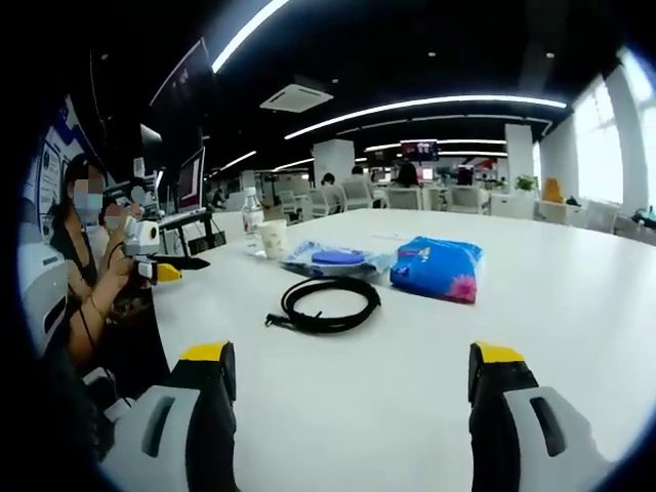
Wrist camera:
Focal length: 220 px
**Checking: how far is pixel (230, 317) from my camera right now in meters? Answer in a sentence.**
The range from the camera to pixel (230, 317) is 0.27 m.

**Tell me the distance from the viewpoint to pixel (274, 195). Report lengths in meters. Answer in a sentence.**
In this image, the depth of pixel (274, 195) is roughly 5.18 m.

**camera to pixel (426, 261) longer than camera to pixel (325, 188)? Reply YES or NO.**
NO

